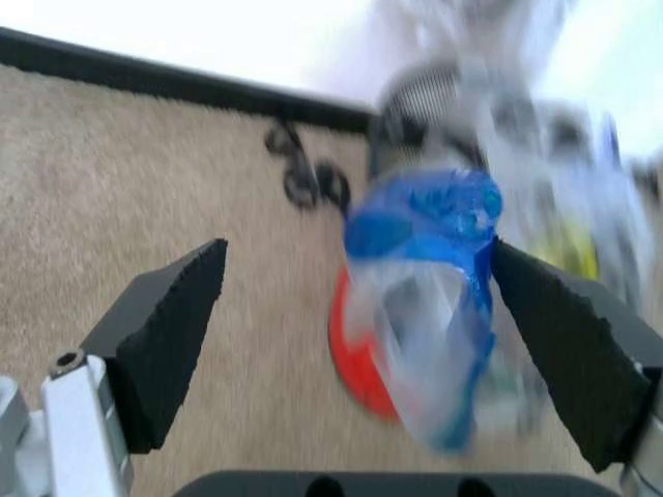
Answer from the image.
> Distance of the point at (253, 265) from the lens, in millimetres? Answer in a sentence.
Seen from the camera, the point at (253, 265) lies at a depth of 477 mm.
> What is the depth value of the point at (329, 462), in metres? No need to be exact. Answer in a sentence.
Along the camera's viewing axis, the point at (329, 462) is 0.41 m out.
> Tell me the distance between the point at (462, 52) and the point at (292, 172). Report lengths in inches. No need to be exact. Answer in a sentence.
The point at (462, 52) and the point at (292, 172) are 11 in apart.
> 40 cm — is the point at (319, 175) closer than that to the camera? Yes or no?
no
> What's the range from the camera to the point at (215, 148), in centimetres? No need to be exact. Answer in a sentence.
From the lens, the point at (215, 148) is about 52 cm away.
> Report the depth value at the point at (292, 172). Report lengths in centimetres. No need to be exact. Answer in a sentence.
Relative to the camera, the point at (292, 172) sits at a depth of 54 cm.
